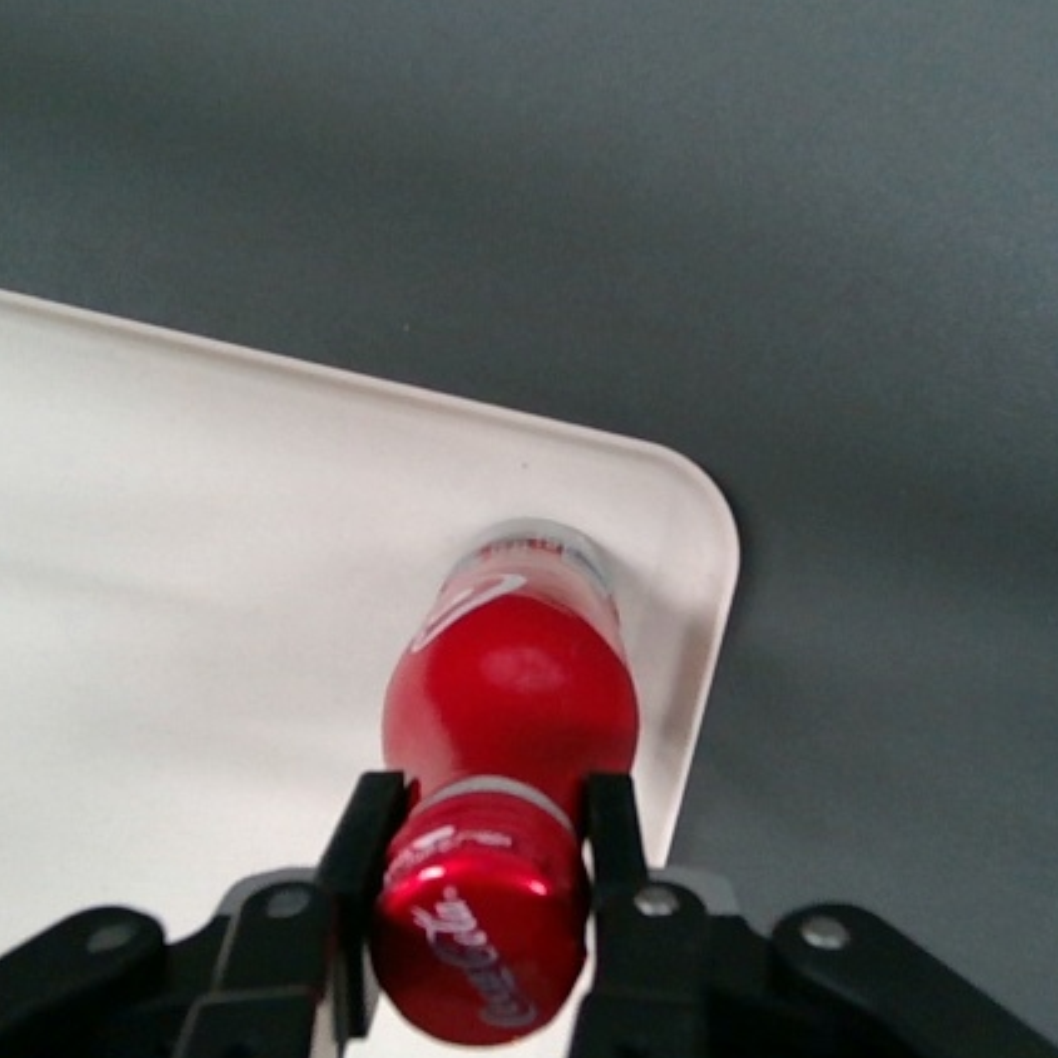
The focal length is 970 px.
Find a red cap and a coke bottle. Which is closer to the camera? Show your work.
Red cap: at (477, 951), depth ≈ 11.4 cm
Coke bottle: at (512, 700), depth ≈ 16.0 cm
Comparison: 11.4 < 16.0
Closer: red cap
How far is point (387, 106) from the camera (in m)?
0.30
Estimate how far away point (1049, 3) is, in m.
0.29
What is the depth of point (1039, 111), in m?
0.30
